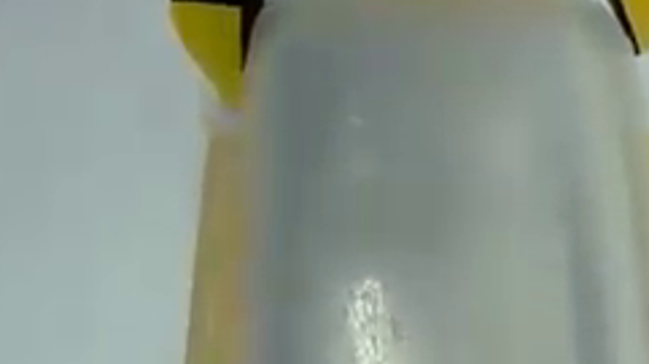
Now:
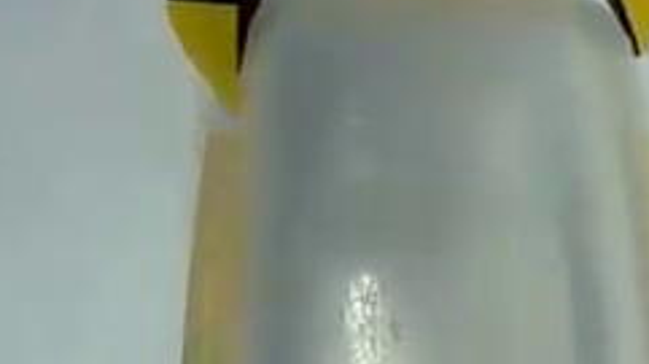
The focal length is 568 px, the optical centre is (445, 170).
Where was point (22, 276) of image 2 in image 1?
[45, 260]
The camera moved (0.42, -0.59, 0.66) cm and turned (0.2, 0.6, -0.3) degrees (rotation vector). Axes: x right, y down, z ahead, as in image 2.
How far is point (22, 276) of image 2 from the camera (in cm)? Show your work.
Match in image 1: (45, 260)
Lens distortion: too large to triangulate
Depth by eye ~ 17.1 cm
